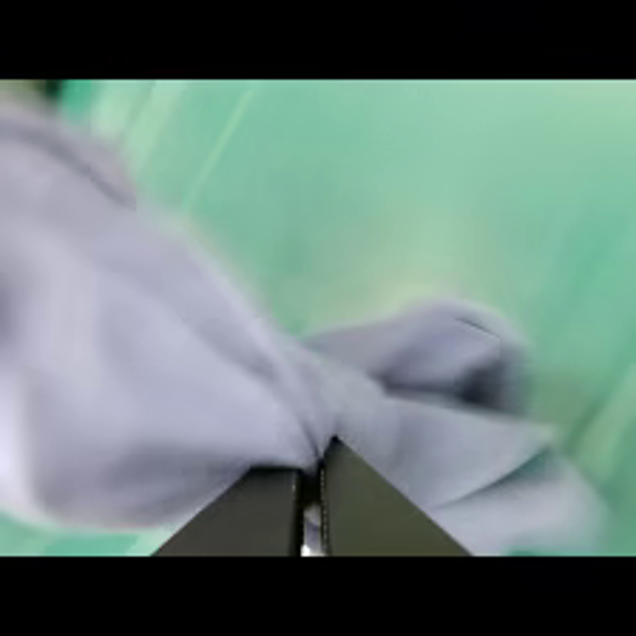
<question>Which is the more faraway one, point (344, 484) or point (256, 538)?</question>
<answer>point (344, 484)</answer>
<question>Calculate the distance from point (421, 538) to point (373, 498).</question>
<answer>0.018 m</answer>
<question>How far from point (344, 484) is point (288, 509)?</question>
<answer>0.020 m</answer>
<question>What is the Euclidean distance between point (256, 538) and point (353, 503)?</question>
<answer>0.026 m</answer>
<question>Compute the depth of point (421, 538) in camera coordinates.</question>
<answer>0.111 m</answer>
